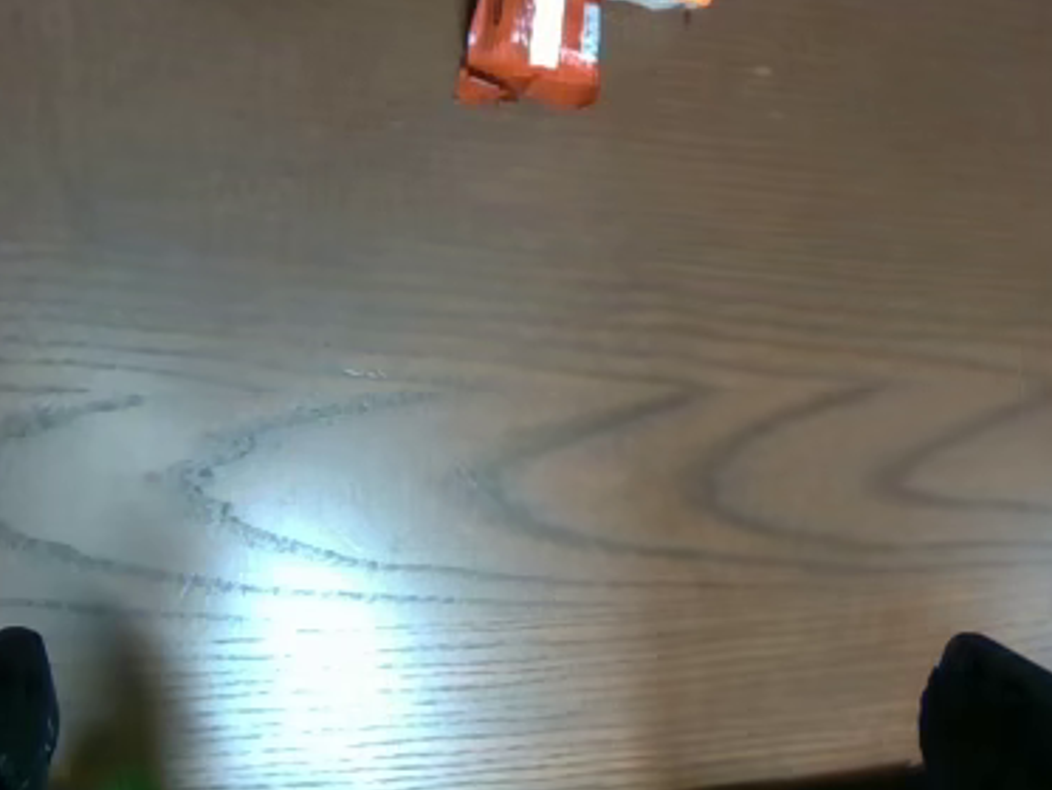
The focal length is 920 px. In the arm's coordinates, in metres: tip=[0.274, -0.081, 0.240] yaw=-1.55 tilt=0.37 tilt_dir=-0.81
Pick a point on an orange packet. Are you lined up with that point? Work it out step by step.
Orange packet: at (537, 21)
Where the gripper would land: (287, 310)
Error right in the image ≈ 0.082 m
Error up in the image ≈ 0.100 m
Image right, in the arm's axes = (cos(yaw), sin(yaw)) = (cos(-1.55), sin(-1.55)) = (0.021, -1.000)
Image up, in the arm's axes = (-sin(yaw), cos(yaw)) = (1.000, 0.021)
Move = error right * image right + error up * image up = 0.082 * (0.021, -1.000) + 0.100 * (1.000, 0.021) = (0.102, -0.080) m
New position = tip + move = (0.274, -0.081) + (0.102, -0.080) = (0.376, -0.161) m
Distance to move = sqrt(0.102^2 + (-0.080)^2) = 0.130 m
Lined up (within 0.02 m)? 0.130 >= 0.02, so no
